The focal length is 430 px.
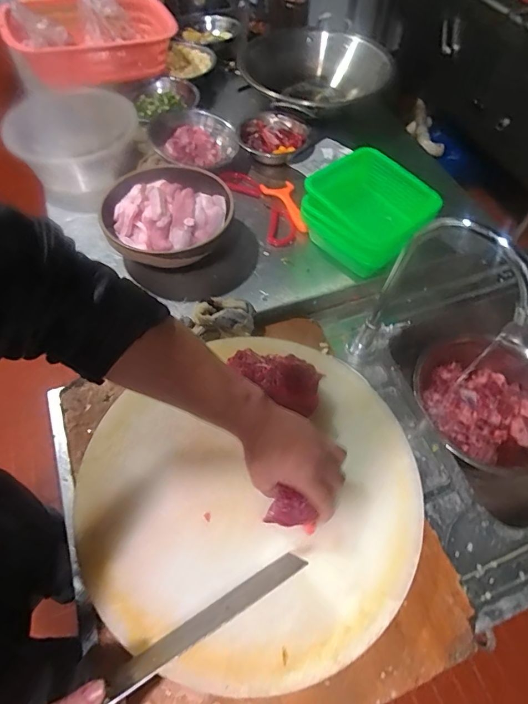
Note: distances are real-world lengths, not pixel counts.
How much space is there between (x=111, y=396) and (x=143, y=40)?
2.823 ft

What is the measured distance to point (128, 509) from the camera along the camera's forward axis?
505 mm

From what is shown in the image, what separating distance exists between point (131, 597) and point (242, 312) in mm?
402

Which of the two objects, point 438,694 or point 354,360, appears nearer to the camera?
point 354,360

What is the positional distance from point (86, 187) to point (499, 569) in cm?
95.7

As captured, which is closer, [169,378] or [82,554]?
[169,378]

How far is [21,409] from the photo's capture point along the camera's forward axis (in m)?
0.635

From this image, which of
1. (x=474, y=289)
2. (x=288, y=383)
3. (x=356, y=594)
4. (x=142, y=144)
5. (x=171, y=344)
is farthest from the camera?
(x=142, y=144)

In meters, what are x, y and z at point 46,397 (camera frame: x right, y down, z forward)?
(-0.333, 0.069, 0.653)

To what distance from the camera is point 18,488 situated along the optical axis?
623 millimetres

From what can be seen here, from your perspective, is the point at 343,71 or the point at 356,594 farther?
the point at 343,71

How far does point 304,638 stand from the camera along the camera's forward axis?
0.443 meters

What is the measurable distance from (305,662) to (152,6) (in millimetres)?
1287

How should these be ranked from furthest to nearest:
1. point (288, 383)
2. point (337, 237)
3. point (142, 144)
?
point (142, 144)
point (337, 237)
point (288, 383)

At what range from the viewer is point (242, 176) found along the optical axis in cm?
86.9

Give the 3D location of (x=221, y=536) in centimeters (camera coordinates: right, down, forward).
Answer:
(-4.9, 21.5, 49.5)

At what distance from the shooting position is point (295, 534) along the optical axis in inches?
19.51

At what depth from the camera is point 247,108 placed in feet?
3.520

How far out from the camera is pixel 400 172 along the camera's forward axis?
742mm

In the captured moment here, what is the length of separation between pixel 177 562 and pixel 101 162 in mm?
742

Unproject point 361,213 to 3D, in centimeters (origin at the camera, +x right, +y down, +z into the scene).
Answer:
(17.8, -25.2, 77.4)

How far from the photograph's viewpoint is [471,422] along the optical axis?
0.731 metres

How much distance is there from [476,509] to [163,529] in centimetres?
42.8
